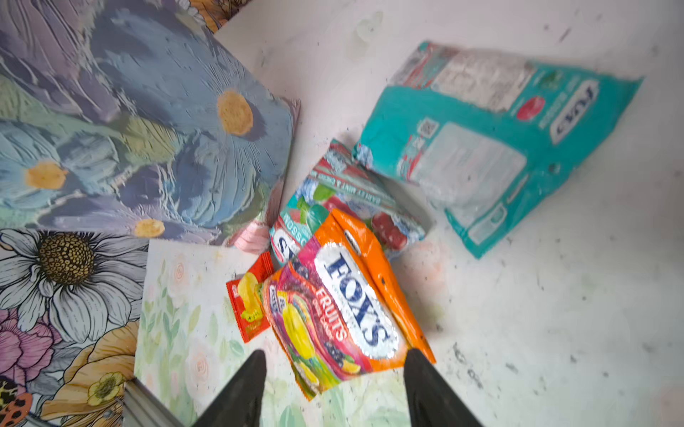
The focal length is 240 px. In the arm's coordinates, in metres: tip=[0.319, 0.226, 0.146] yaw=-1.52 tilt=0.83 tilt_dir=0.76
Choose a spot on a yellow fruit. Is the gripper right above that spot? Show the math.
Yellow fruit: pixel (295, 328)
Going straight down, the gripper lands at: (428, 305)
Gap right in the image ≈ -0.115 m
Gap up in the image ≈ -0.026 m
Image right, in the arm's axes = (cos(yaw), sin(yaw)) = (cos(-1.52), sin(-1.52)) = (0.051, -0.999)
Image up, in the arm's axes = (-sin(yaw), cos(yaw)) = (0.999, 0.051)
Move = gap right * image right + gap up * image up = -0.115 * (0.051, -0.999) + (-0.026) * (0.999, 0.051) = (-0.032, 0.114) m
Goal = tip + move = (0.319, 0.226) + (-0.032, 0.114) = (0.287, 0.340) m
Length of the move = sqrt((-0.032)^2 + 0.114^2) = 0.118 m
Lined up (within 0.02 m)? 0.118 >= 0.02, so no
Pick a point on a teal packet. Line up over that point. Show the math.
Teal packet: pixel (485, 125)
Going straight down, the gripper lands at: (428, 305)
Gap right in the image ≈ 0.051 m
Gap up in the image ≈ 0.123 m
Image right, in the arm's axes = (cos(yaw), sin(yaw)) = (cos(-1.52), sin(-1.52)) = (0.051, -0.999)
Image up, in the arm's axes = (-sin(yaw), cos(yaw)) = (0.999, 0.051)
Move = gap right * image right + gap up * image up = 0.051 * (0.051, -0.999) + 0.123 * (0.999, 0.051) = (0.125, -0.045) m
Goal = tip + move = (0.319, 0.226) + (0.125, -0.045) = (0.444, 0.181) m
Length of the move = sqrt(0.125^2 + (-0.045)^2) = 0.133 m
Lined up already (within 0.02 m)? 0.133 >= 0.02, so no
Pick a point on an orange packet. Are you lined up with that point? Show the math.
Orange packet: pixel (338, 313)
Going straight down, the gripper lands at: (428, 305)
Gap right in the image ≈ -0.066 m
Gap up in the image ≈ -0.008 m
Image right, in the arm's axes = (cos(yaw), sin(yaw)) = (cos(-1.52), sin(-1.52)) = (0.051, -0.999)
Image up, in the arm's axes = (-sin(yaw), cos(yaw)) = (0.999, 0.051)
Move = gap right * image right + gap up * image up = -0.066 * (0.051, -0.999) + (-0.008) * (0.999, 0.051) = (-0.011, 0.066) m
Goal = tip + move = (0.319, 0.226) + (-0.011, 0.066) = (0.308, 0.292) m
Length of the move = sqrt((-0.011)^2 + 0.066^2) = 0.067 m
Lined up (within 0.02 m)? 0.067 >= 0.02, so no
